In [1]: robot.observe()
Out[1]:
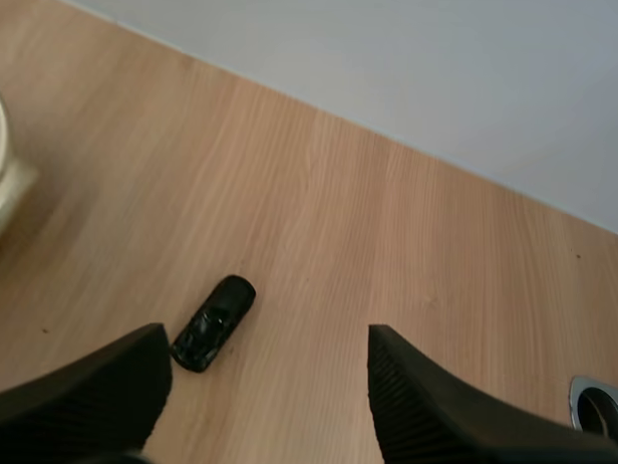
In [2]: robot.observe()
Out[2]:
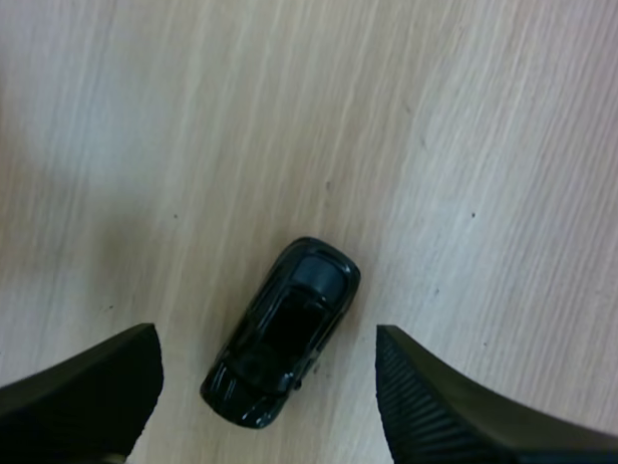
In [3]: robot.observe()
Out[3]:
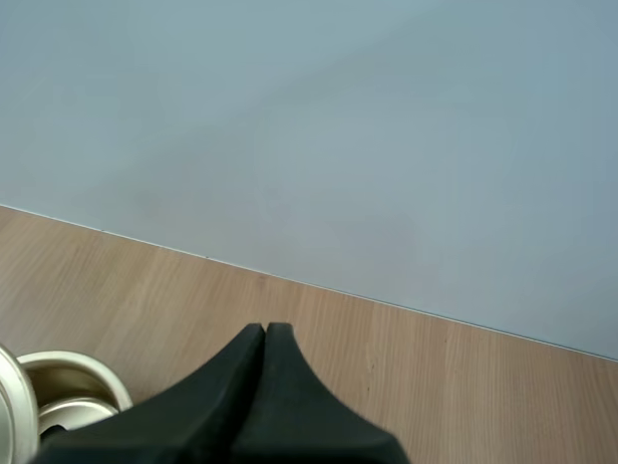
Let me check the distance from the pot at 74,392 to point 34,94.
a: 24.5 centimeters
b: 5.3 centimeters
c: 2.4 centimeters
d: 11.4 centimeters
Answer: a
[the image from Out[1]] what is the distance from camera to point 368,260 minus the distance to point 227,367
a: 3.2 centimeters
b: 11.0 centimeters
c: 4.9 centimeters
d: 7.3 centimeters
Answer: d
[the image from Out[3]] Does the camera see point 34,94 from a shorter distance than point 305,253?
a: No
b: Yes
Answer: b
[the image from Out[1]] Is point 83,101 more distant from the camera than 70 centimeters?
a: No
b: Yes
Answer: a
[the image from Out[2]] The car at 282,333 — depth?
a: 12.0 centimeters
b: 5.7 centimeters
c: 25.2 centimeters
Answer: a
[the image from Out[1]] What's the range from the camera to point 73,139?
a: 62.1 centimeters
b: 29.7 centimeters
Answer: b
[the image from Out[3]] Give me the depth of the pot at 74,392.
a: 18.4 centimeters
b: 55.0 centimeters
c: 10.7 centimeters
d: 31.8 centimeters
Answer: d
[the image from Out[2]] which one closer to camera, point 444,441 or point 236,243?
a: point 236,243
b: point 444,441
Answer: b
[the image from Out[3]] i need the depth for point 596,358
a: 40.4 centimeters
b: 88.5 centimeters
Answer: a
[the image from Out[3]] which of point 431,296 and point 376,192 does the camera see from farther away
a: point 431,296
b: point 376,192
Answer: a
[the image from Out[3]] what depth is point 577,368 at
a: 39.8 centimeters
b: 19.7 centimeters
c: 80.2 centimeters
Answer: a
